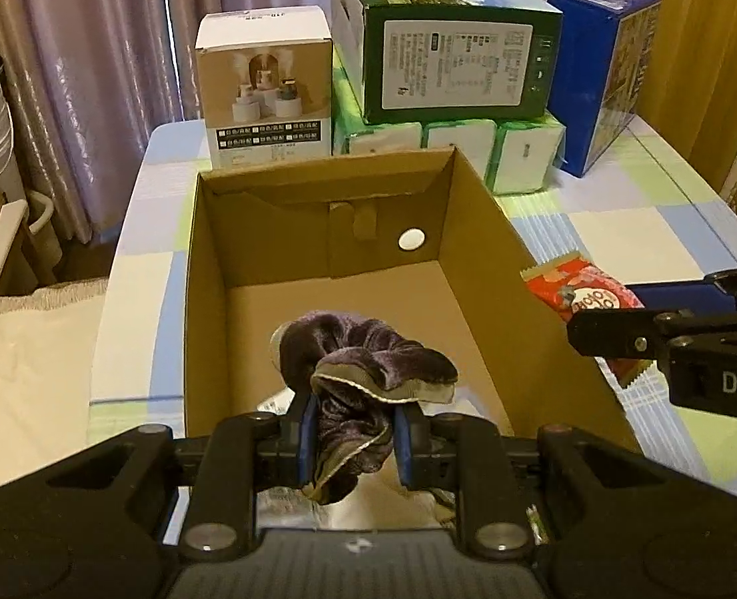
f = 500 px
- Pixel (x=14, y=82) — depth? Roughly is fine. Write numbers in words.
- one hundred twelve centimetres
- At what distance from the camera does pixel (x=288, y=81) appear? Roughly is fine. Write numbers in words.
- forty-six centimetres
- Which is the closer of the two, pixel (x=187, y=196) or pixel (x=524, y=313)?
- pixel (x=524, y=313)
- Which is nearer to the camera, would you say: pixel (x=248, y=214) or pixel (x=36, y=406)?
- pixel (x=248, y=214)
- If you stretched a string from pixel (x=187, y=196) straight to pixel (x=288, y=81), how long would it be? Roughly is fine. Write numbers in words.
- nineteen centimetres
- From this vantage point, how far off is pixel (x=612, y=34)? Roughly is fine. Write numbers in words.
- forty-six centimetres
